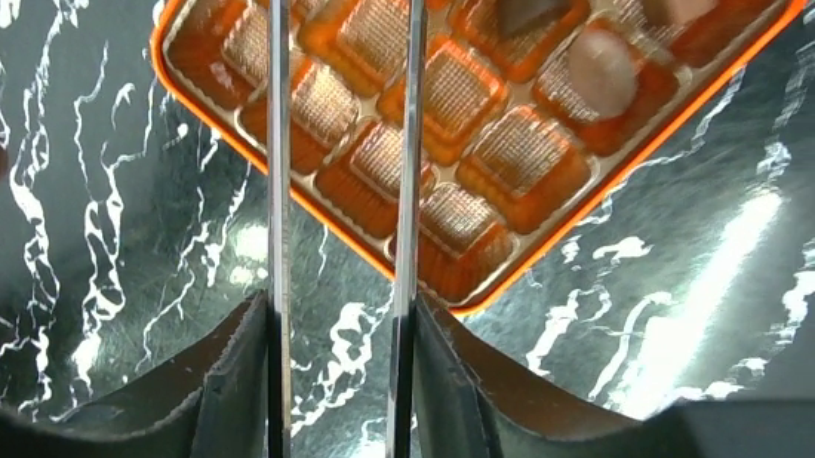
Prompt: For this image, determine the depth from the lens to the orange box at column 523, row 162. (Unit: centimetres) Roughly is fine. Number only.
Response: 27

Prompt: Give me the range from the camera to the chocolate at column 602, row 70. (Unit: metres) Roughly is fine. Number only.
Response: 0.24

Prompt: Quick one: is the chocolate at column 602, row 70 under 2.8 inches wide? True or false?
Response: true

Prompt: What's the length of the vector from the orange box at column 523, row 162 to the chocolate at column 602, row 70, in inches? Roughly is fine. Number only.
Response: 2

